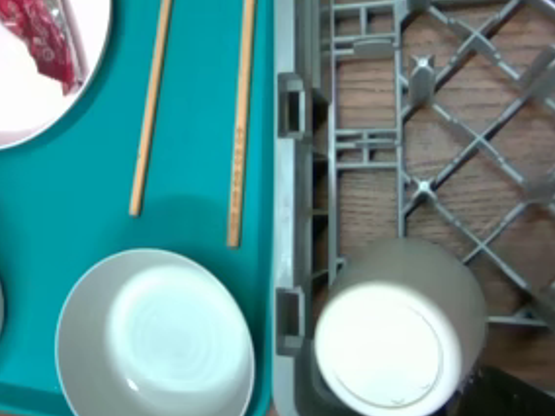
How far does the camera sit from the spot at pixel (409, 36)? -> ~36.8 cm
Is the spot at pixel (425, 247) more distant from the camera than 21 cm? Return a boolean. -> true
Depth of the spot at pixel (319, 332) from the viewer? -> ~27.2 cm
